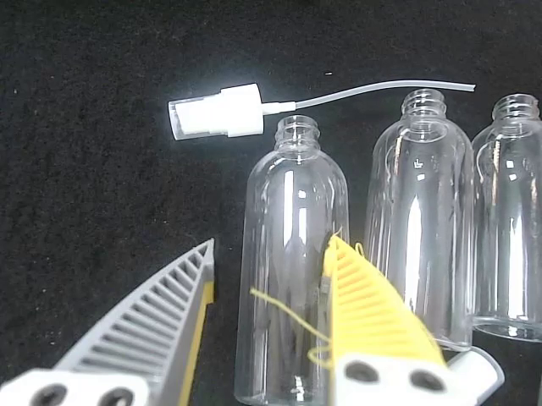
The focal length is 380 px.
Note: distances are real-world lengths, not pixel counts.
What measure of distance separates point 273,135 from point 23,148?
0.384ft

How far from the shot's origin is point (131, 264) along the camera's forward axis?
0.165 meters

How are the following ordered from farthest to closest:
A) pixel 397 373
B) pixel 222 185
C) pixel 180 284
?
1. pixel 222 185
2. pixel 180 284
3. pixel 397 373

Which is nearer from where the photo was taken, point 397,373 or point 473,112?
point 397,373

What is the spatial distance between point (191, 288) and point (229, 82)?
126 millimetres

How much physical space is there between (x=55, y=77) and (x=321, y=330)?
0.571 ft

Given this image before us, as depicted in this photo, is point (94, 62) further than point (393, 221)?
Yes

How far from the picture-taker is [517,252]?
0.484ft

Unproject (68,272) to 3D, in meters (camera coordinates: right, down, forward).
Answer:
(-0.080, 0.031, 0.161)

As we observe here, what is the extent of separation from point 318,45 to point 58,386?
0.662 feet

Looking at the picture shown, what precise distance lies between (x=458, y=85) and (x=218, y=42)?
13.4cm

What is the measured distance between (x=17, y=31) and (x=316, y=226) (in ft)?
0.617

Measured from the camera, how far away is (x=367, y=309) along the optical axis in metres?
0.101

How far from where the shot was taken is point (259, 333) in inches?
5.12

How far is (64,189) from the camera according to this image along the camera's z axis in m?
0.173

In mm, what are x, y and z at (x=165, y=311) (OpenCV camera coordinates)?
(-25, 29, 99)

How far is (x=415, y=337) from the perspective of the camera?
8.9 centimetres

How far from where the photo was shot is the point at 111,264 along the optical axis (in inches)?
6.45

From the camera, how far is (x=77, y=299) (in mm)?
158

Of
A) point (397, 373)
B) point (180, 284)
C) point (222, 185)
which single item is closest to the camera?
point (397, 373)

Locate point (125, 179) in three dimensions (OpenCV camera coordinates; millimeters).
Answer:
(-62, -9, 178)

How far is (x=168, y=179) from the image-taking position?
0.180m
